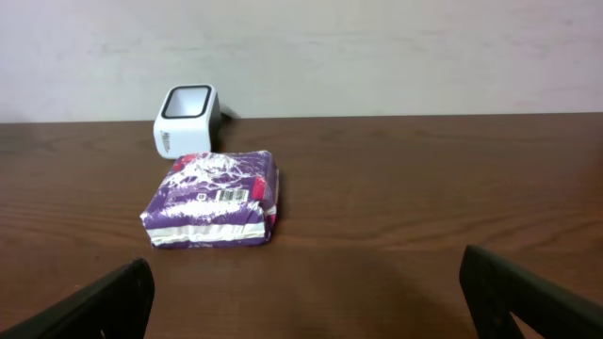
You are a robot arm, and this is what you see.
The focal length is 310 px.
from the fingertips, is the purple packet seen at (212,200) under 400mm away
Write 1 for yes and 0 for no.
1
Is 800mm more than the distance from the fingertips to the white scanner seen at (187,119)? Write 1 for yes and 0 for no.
1
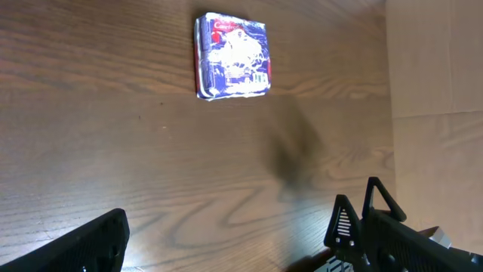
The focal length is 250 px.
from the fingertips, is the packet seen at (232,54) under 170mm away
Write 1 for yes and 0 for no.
0
